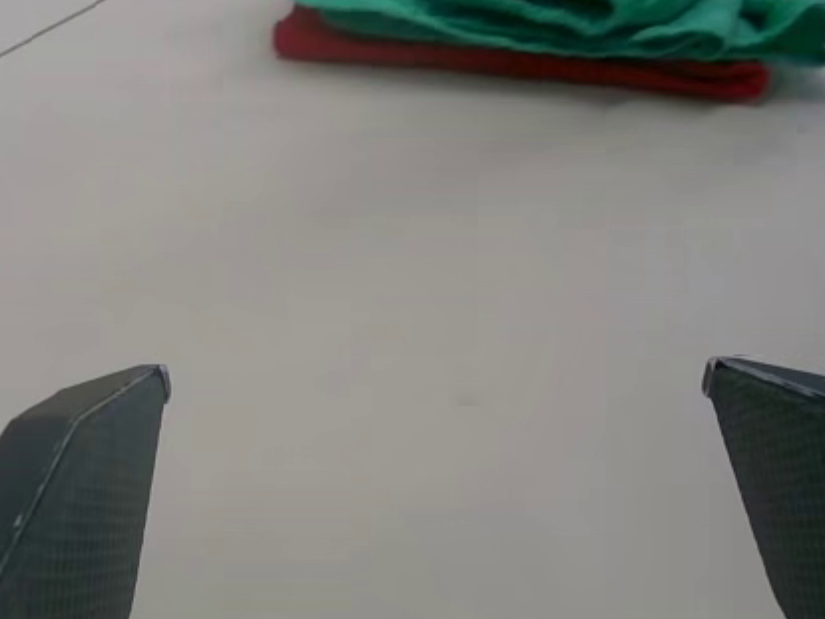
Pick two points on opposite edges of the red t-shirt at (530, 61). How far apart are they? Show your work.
Actual size ≈ 23.0 cm
Edges: (274, 31), (763, 90)
Apparent size = sqrt((763 - 274)^2 + (90 - 31)^2) = 493 px
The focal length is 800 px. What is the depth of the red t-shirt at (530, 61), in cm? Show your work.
Distance = focal length * actual size / apparent size = 800 * 23.0 / 493 = 37.3 cm
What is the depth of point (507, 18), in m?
0.35
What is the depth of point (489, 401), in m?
0.20
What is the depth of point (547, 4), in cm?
34.8
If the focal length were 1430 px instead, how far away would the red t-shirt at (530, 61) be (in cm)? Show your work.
Distance = focal length * actual size / apparent size = 1430 * 23.0 / 493 = 66.7 cm
